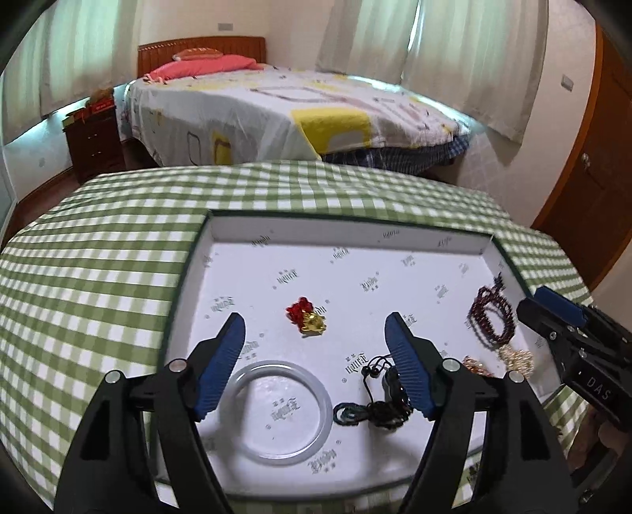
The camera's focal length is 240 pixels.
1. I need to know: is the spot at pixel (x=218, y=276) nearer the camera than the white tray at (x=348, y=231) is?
yes
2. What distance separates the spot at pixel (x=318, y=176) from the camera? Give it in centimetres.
36.5 cm
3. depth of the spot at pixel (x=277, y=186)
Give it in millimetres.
310 mm
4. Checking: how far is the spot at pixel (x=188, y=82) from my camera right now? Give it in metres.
0.866 m
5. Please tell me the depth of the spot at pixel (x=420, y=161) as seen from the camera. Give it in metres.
0.860 m
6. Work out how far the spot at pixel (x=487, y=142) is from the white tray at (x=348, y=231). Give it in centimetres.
159.1 cm
